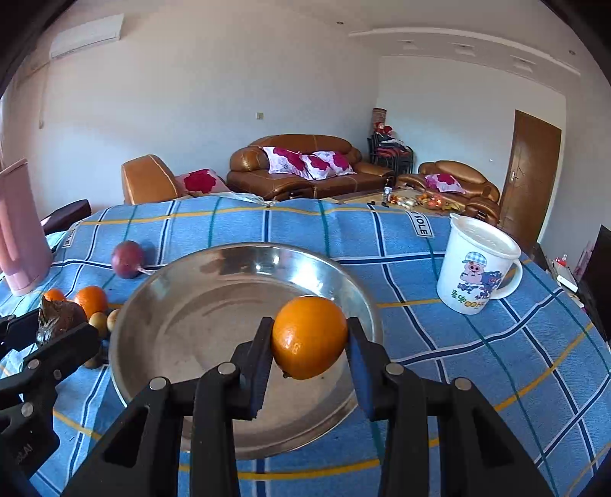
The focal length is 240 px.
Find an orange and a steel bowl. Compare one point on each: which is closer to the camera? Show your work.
Orange: pixel (310, 328), depth ≈ 9.7 cm
Steel bowl: pixel (183, 323), depth ≈ 20.9 cm
Depths: 9.7 < 20.9
Closer: orange
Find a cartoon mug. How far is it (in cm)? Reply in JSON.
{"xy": [480, 254], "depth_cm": 19.7}
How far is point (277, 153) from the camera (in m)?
2.243
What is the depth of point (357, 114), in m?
3.398
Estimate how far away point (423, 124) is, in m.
3.182
